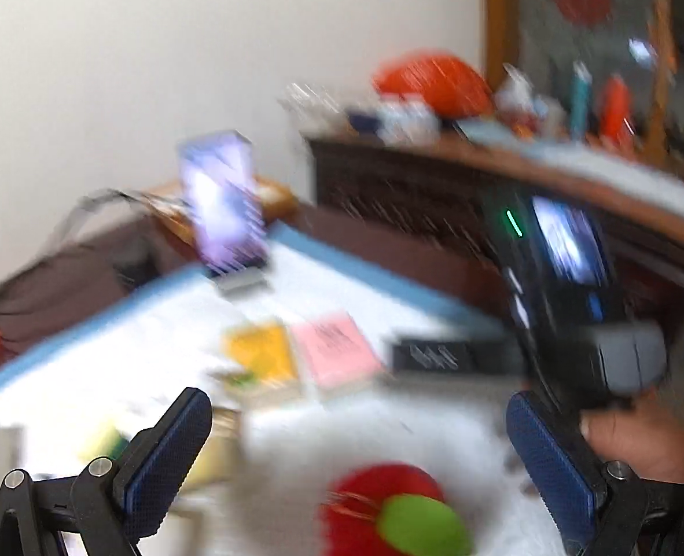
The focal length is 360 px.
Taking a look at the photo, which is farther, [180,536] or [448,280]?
[448,280]

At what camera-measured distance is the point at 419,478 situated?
0.156m

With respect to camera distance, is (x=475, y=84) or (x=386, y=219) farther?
(x=475, y=84)

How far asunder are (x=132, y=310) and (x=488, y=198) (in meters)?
0.379

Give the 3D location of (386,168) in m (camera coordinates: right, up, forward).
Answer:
(0.098, 0.249, 0.776)

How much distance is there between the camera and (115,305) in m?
0.373

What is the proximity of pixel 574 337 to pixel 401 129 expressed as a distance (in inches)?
30.96

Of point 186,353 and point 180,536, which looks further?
point 186,353

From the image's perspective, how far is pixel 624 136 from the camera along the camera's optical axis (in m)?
1.014

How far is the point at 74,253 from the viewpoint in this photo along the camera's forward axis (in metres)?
0.533

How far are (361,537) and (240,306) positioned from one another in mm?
272

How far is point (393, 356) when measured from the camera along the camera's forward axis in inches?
7.55

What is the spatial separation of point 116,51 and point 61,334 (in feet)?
1.880

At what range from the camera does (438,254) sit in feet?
1.441

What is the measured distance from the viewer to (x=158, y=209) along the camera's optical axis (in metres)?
0.597

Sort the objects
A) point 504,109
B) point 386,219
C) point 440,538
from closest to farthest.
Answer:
point 440,538
point 386,219
point 504,109

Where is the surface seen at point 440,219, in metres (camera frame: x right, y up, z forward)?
(0.208, 0.125, 0.730)

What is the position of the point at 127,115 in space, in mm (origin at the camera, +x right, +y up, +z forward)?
(-451, 344, 591)

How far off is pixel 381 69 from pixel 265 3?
0.452 metres

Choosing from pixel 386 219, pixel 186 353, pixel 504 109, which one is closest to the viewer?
pixel 186 353

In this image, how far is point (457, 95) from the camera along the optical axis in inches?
36.00

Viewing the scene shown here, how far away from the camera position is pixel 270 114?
0.829 metres

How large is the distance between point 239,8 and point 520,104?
91.0 centimetres
